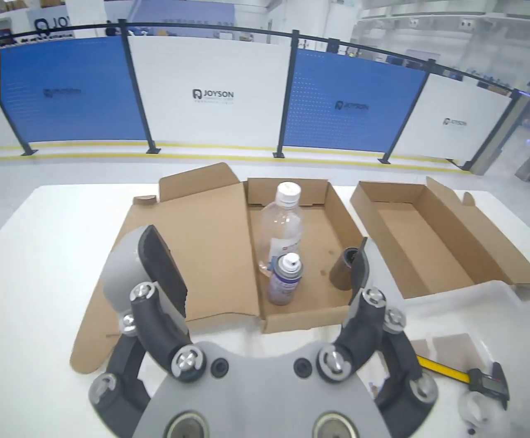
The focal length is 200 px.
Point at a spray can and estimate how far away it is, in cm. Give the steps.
Location: (287, 268)
Edges: (271, 275), (299, 281)
Apparent span = sqrt((299 - 271)^2 + (281 - 275)^2) = 29 px
Physical span ≈ 4.0 cm
Depth = focal length * physical span / apparent span = 200 * 4.0 / 29 = 27.6 cm
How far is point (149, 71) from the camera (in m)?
1.73
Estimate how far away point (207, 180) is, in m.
0.45
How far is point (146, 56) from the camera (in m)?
1.65
